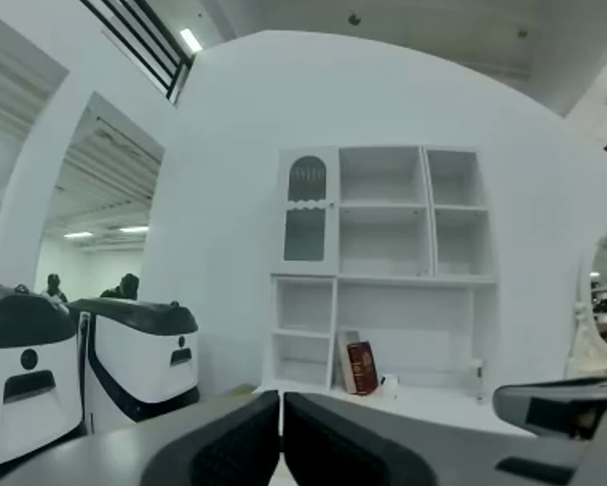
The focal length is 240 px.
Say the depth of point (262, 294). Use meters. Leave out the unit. 1.36
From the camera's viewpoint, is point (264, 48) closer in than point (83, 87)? No
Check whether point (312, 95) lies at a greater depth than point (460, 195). Yes
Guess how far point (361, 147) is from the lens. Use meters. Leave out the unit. 1.20
